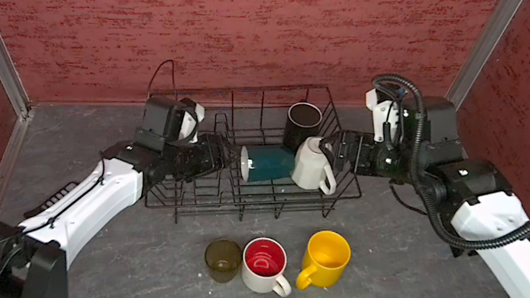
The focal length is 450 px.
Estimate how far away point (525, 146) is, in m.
0.988
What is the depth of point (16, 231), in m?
0.484
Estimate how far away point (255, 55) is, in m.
1.136
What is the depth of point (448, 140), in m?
0.583
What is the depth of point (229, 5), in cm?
102.1
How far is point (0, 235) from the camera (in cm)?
47.8
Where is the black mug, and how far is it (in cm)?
(300, 116), 105.3 cm
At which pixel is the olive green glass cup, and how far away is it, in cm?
(221, 256), 87.8 cm
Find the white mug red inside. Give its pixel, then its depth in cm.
(264, 261), 93.5 cm
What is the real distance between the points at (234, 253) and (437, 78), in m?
0.760
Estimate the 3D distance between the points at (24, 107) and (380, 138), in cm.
97.8
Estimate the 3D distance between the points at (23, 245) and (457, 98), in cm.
118.2
